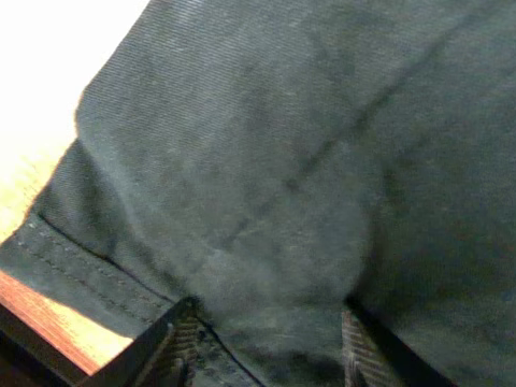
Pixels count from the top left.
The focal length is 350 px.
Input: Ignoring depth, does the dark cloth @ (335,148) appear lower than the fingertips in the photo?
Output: no
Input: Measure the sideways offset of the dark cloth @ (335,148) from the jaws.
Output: right by 0.5 in
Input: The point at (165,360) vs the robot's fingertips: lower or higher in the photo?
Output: lower
